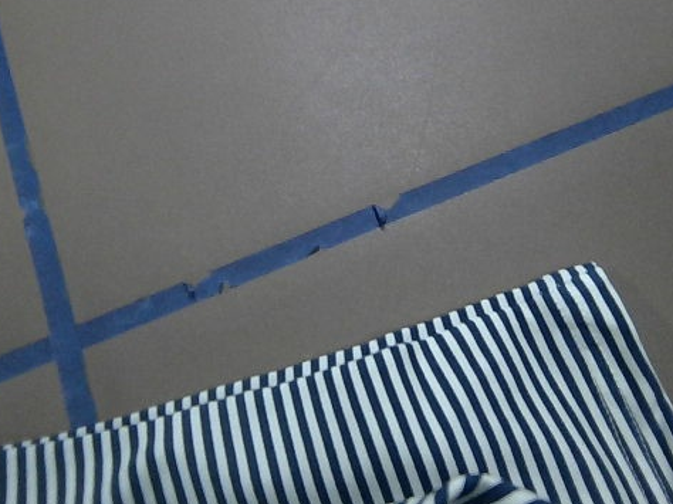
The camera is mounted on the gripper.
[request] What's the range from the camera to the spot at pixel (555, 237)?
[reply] Estimated at 25.1 cm.
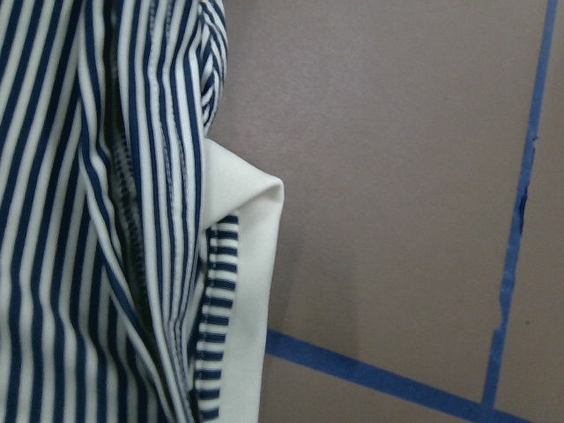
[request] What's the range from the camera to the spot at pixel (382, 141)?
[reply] Estimated at 21.6 cm.
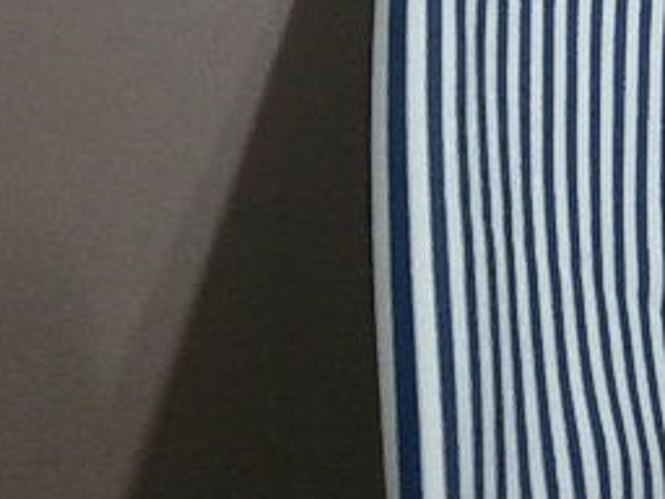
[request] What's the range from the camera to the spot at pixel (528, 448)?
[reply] Estimated at 20.3 cm.
